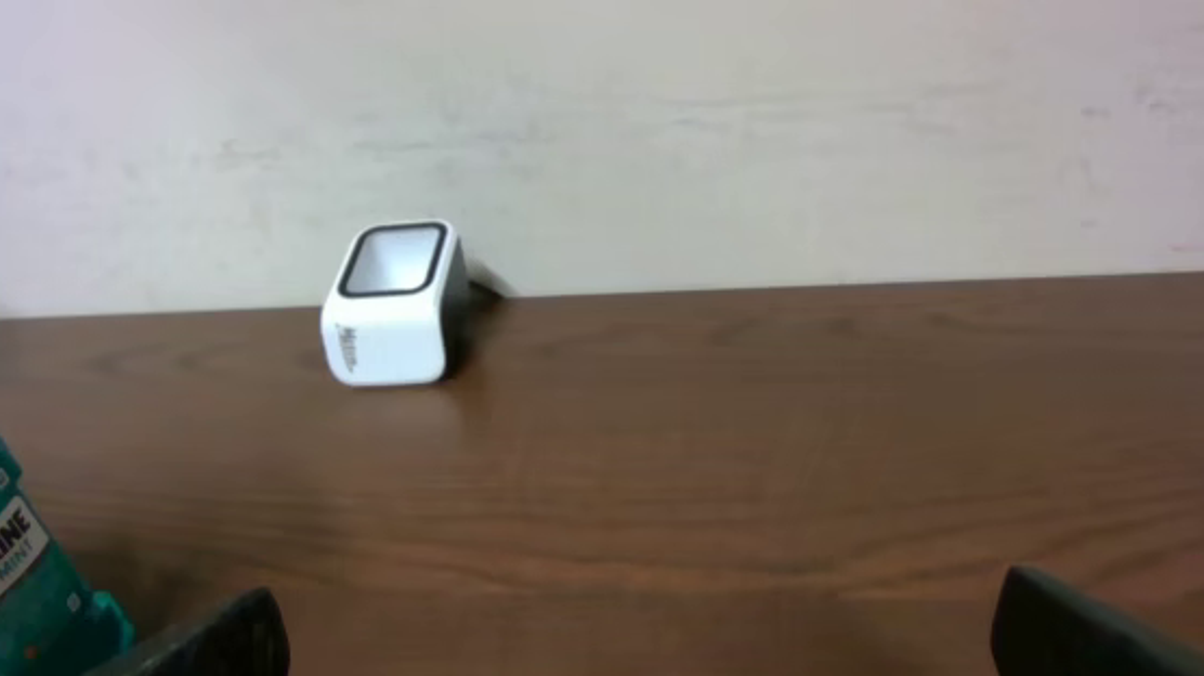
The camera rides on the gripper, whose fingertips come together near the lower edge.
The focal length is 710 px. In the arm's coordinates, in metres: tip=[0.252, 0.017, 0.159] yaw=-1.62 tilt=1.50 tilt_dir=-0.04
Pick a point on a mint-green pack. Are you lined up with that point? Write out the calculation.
Mint-green pack: at (31, 629)
Spot straight below the gripper: below the image
Offset right in the image ≈ -0.235 m
Offset up in the image ≈ 0.119 m
Image right, in the arm's axes = (cos(yaw), sin(yaw)) = (cos(-1.62), sin(-1.62)) = (-0.049, -0.999)
Image up, in the arm's axes = (-sin(yaw), cos(yaw)) = (0.999, -0.049)
Move = offset right · image right + offset up · image up = -0.235 · (-0.049, -0.999) + 0.119 · (0.999, -0.049) = (0.130, 0.229) m
Target = tip + move = (0.252, 0.017) + (0.130, 0.229) = (0.382, 0.246) m
Distance to move = √(0.130² + 0.229²) = 0.263 m
Lined up (within 0.02 m)? 0.263 ≥ 0.02, so no
